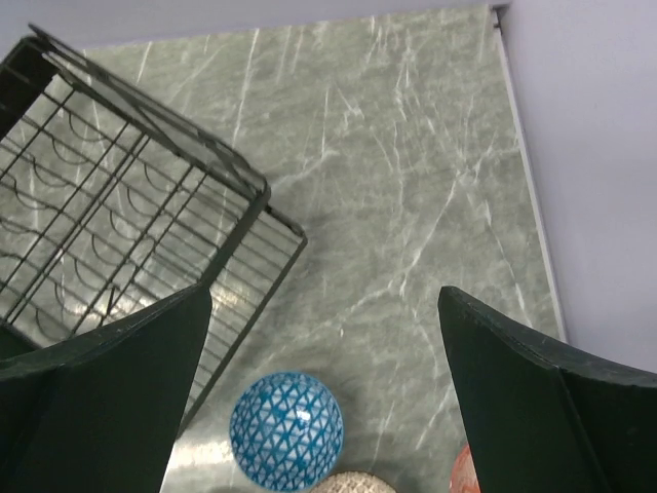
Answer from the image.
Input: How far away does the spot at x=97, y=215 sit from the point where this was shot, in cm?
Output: 51.3
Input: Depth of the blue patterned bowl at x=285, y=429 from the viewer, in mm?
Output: 447
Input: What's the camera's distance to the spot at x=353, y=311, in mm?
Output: 489
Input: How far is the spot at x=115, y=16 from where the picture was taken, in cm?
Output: 51.4
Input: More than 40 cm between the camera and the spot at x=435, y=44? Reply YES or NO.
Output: YES
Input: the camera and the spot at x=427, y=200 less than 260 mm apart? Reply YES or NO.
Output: NO
